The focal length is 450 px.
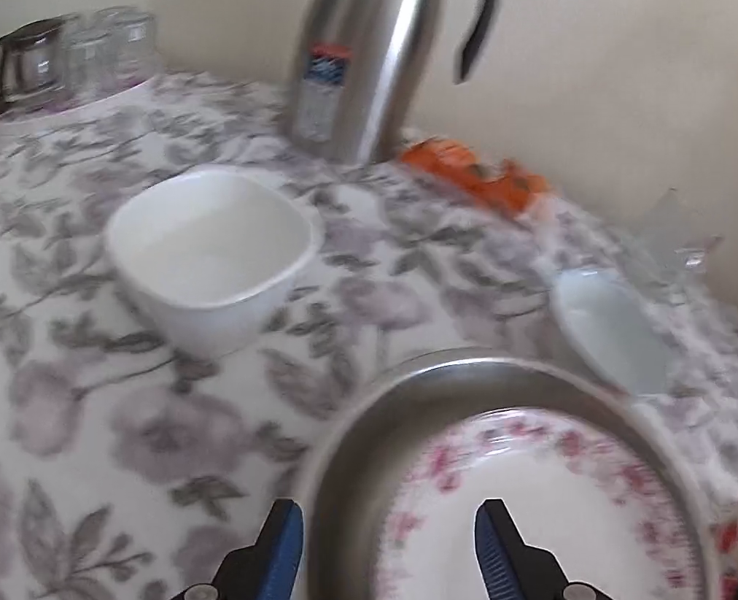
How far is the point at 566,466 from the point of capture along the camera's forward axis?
8.38 inches

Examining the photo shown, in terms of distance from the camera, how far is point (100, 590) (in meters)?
0.14

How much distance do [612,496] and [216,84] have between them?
607 millimetres

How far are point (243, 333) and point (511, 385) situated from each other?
0.15 m

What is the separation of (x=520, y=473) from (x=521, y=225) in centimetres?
28.8

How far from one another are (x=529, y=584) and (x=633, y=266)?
0.47m

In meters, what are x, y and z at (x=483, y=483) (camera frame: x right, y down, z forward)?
(0.056, 0.087, 0.199)

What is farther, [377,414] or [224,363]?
[224,363]

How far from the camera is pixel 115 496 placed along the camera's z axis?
0.18 metres

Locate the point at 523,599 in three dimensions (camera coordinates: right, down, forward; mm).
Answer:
(29, 55, 66)

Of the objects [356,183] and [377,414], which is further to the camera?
[356,183]

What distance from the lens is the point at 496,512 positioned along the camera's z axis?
3.84 inches

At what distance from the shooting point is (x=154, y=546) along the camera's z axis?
0.549ft

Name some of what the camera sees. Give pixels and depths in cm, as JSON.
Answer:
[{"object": "tray", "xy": [81, 111], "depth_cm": 40.5}, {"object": "round steel basin", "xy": [359, 449], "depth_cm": 18.2}, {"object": "steel thermos jug", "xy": [379, 32], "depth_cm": 34.9}, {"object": "square white bowl", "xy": [208, 258], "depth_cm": 29.3}, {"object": "pale blue bowl", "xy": [605, 332], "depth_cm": 31.7}]

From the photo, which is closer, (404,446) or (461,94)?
(404,446)

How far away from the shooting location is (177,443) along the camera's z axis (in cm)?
20.6

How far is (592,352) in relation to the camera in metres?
0.30

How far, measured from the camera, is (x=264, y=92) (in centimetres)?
52.6
